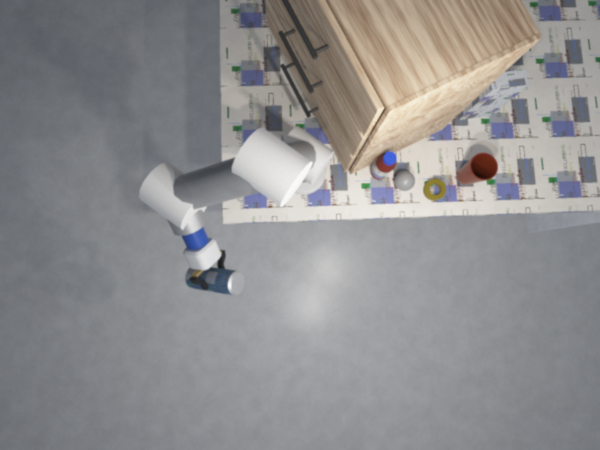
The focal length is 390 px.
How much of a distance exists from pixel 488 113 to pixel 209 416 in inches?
57.75

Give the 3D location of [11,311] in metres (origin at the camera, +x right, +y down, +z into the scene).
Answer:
(-1.176, 0.353, 1.590)

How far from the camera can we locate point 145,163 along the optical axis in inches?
65.63

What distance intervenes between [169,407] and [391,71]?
1.509 m

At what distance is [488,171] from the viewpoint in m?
0.984

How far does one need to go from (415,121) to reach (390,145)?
120 millimetres

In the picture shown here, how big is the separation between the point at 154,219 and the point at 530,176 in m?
1.371

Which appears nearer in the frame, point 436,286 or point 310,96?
point 310,96

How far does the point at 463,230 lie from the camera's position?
166.1cm

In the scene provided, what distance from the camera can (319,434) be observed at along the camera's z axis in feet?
5.119

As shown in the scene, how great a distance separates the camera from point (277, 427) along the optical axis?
1561 millimetres

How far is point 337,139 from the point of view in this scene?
94.4 centimetres

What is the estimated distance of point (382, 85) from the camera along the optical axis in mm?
624

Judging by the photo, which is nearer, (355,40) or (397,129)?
(355,40)

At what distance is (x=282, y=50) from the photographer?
1.053 metres

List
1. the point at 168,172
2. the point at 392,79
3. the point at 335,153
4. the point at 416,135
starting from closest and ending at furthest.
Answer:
1. the point at 392,79
2. the point at 168,172
3. the point at 416,135
4. the point at 335,153

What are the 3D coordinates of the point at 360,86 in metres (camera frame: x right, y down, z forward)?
(0.101, -0.232, 0.653)
